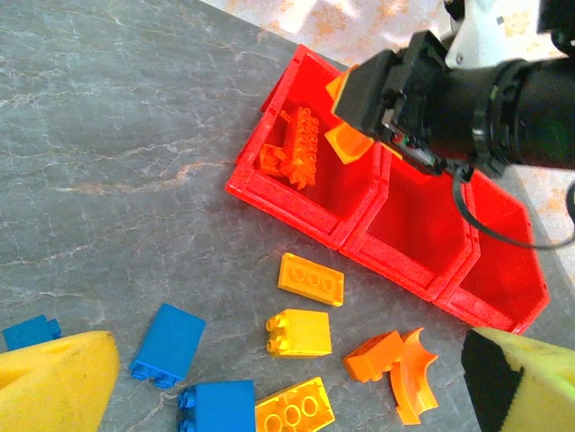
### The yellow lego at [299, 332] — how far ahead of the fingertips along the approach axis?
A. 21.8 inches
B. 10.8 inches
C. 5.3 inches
C. 5.3 inches

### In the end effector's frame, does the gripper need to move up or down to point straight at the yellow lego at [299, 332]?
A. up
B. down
B. down

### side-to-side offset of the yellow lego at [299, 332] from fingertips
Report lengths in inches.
0.4 inches right

